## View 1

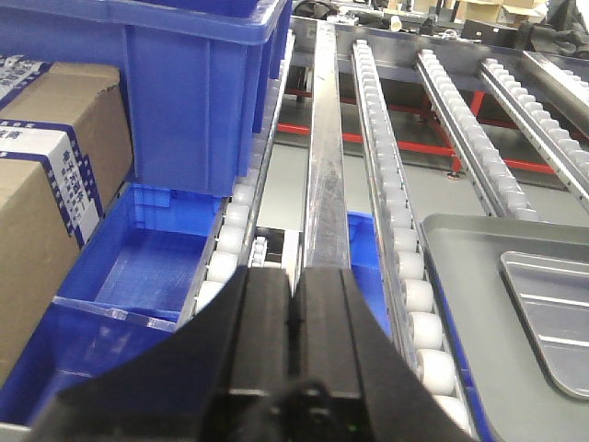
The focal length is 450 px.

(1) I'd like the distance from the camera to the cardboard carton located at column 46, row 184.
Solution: I'd estimate 278 millimetres.
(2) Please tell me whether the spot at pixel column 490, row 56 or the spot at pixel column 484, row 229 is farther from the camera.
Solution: The spot at pixel column 490, row 56 is deeper.
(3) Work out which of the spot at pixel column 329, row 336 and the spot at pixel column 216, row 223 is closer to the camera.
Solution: The closer one is the spot at pixel column 329, row 336.
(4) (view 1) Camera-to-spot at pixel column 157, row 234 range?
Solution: I'd estimate 1197 millimetres.
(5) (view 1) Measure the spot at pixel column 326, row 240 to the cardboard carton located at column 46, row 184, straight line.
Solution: Roughly 229 millimetres in a straight line.
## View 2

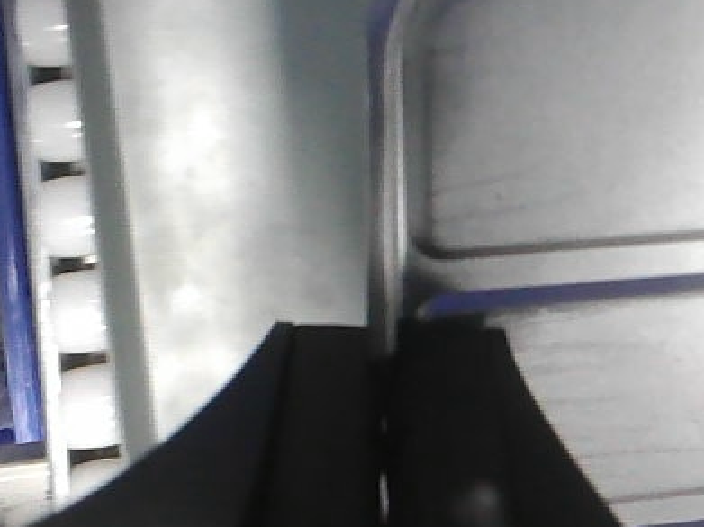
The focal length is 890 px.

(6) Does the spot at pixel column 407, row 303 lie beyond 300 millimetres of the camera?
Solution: No
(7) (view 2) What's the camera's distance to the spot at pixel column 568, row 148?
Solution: The spot at pixel column 568, row 148 sits about 124 millimetres away.
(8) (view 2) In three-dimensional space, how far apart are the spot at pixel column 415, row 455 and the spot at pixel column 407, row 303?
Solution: Just about 37 millimetres.
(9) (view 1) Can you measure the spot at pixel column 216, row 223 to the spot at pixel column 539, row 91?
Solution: Straight line: 796 millimetres.
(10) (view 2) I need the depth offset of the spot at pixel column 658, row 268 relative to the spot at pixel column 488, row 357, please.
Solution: 26 millimetres more distance.
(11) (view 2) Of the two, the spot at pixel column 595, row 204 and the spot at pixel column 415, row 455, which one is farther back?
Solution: My answer is the spot at pixel column 595, row 204.
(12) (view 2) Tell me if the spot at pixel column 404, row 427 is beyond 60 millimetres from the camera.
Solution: Yes
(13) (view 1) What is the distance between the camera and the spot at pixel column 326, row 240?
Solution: I'd estimate 409 millimetres.
